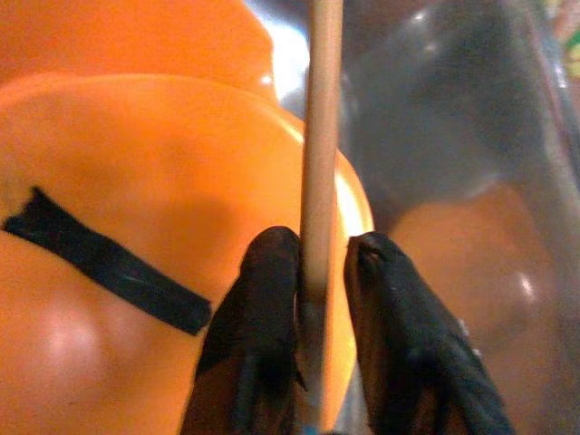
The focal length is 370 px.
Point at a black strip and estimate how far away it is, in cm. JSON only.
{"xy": [109, 272], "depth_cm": 15.1}
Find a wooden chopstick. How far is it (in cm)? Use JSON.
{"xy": [323, 135], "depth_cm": 8.5}
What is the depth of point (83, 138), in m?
0.143
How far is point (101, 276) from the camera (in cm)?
15.0
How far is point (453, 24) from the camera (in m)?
0.238
